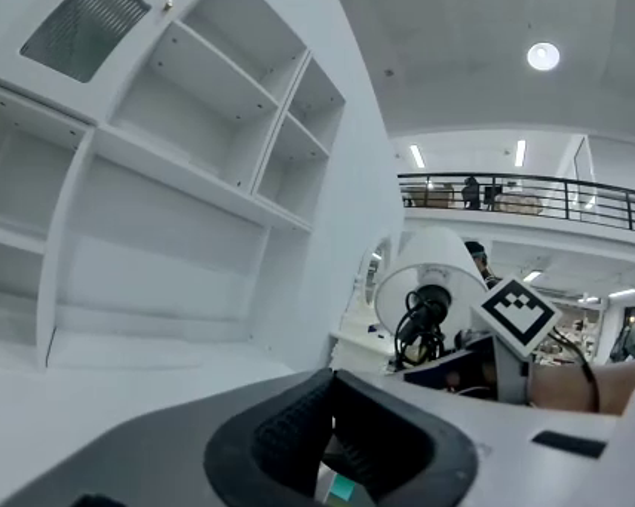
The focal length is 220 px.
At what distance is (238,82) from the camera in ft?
1.866

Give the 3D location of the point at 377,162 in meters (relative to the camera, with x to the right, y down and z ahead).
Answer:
(0.509, -0.789, 1.811)

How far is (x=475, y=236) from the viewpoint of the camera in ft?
12.440

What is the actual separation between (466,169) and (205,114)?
5909 mm

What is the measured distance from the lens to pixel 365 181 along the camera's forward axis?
1.671 meters

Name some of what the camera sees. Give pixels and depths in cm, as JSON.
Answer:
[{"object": "lamp", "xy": [438, 289], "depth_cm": 29.0}]

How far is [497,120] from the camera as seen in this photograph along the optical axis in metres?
3.614

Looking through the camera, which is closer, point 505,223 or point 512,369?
point 512,369

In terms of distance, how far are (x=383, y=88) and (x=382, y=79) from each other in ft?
0.738

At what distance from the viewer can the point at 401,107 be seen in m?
4.692

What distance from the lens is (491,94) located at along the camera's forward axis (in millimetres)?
3471

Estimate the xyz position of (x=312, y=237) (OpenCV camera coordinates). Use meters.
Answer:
(-0.021, -0.061, 0.878)

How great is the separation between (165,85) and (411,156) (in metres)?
6.063

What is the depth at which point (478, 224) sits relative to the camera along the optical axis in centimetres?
380.6

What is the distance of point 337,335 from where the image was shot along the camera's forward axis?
1533 millimetres

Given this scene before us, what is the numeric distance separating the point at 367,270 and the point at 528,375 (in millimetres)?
1691

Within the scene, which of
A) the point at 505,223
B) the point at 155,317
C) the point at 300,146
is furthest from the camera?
the point at 505,223

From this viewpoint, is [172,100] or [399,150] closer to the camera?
[172,100]
